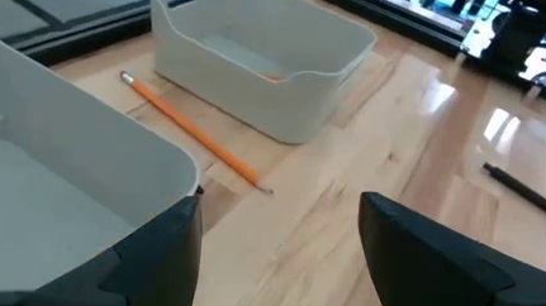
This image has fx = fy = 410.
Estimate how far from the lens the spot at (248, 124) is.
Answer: 376 millimeters
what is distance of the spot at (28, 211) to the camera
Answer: 250 millimeters
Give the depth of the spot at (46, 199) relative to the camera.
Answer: 260 millimeters
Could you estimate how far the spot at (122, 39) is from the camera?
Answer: 432 millimeters
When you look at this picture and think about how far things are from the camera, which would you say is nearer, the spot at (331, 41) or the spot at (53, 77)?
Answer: the spot at (53, 77)
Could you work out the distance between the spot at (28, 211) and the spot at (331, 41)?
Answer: 325 millimeters
